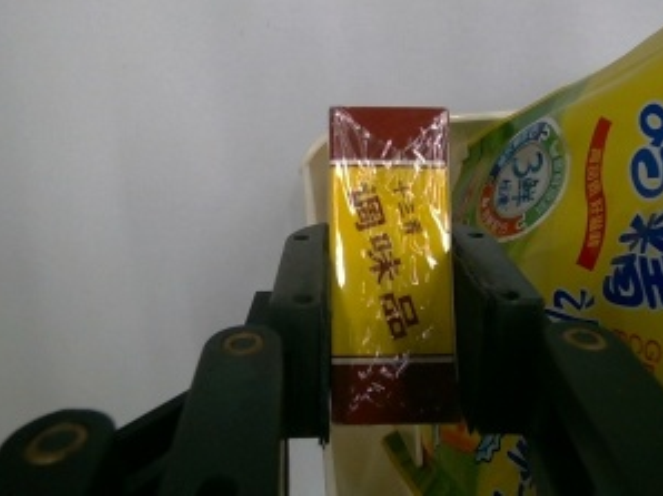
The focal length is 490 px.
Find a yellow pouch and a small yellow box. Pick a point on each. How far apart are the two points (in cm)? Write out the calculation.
Yellow pouch: pixel (652, 252), depth ≈ 9.9 cm
Small yellow box: pixel (392, 263), depth ≈ 9.2 cm
Difference across the image ≈ 5.5 cm
Depth difference = 9.9 - 9.2 = 0.7 cm
Distance = √(difference across the image² + depth difference²) = √(5.5² + 0.7²) = 5.5 cm
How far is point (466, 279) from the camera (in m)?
0.084
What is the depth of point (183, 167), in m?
0.227
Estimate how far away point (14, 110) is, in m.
0.213
